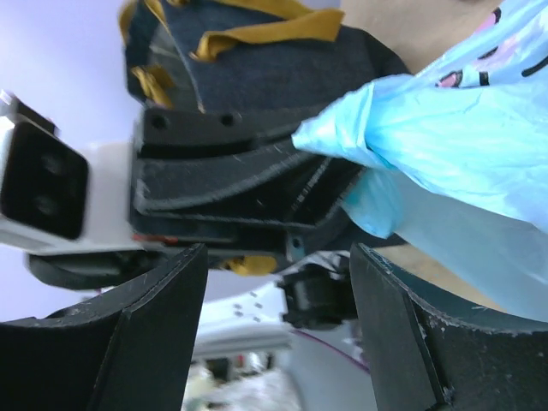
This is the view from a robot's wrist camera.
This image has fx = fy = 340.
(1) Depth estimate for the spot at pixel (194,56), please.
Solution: 30.9 cm
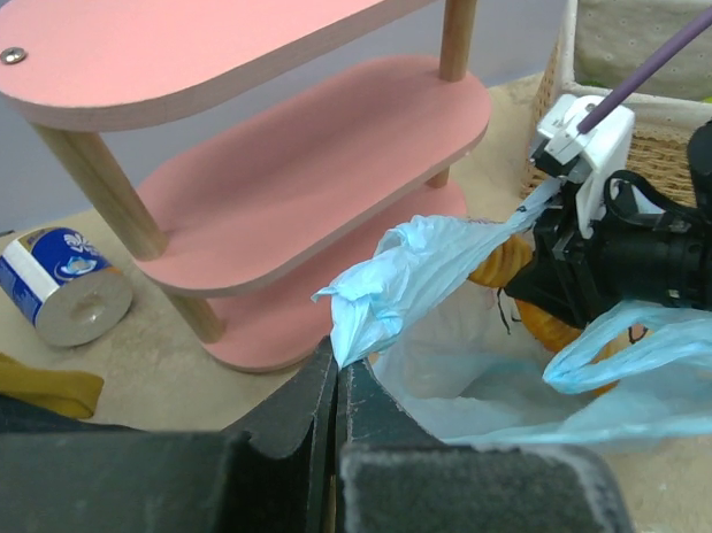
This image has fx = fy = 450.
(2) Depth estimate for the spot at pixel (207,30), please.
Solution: 25.2 cm
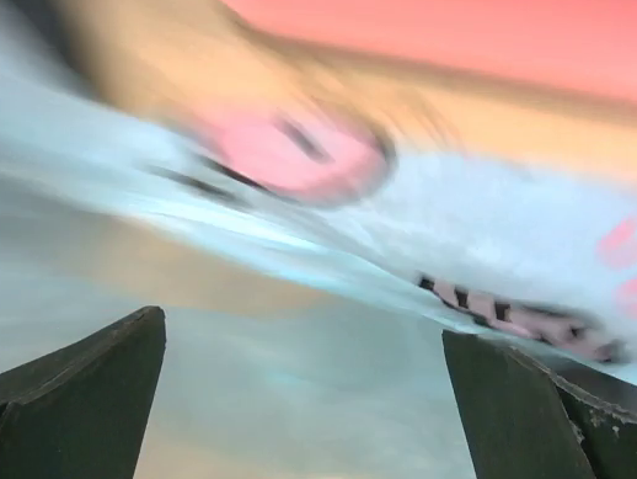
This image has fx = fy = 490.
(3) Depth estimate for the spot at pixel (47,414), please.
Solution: 8.1 cm
